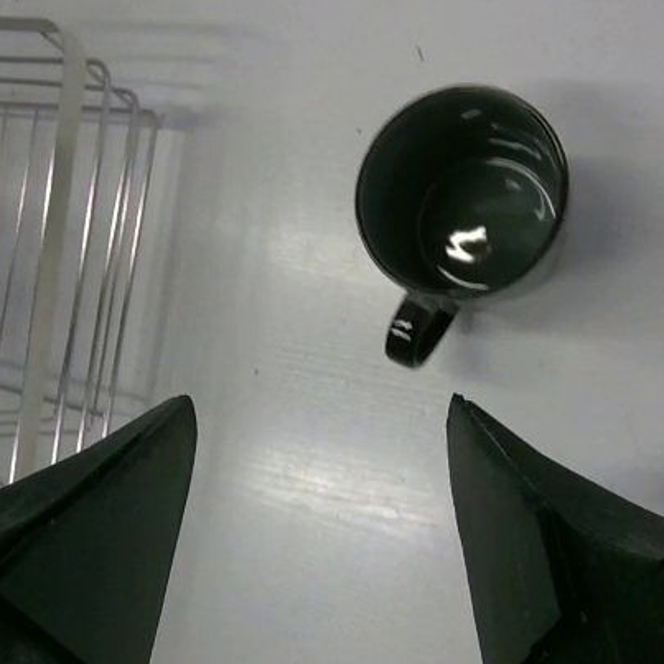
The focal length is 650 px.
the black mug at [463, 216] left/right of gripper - right
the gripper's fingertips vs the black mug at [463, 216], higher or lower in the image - lower
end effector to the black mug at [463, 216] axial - 7.7 inches
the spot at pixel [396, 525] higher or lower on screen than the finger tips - lower
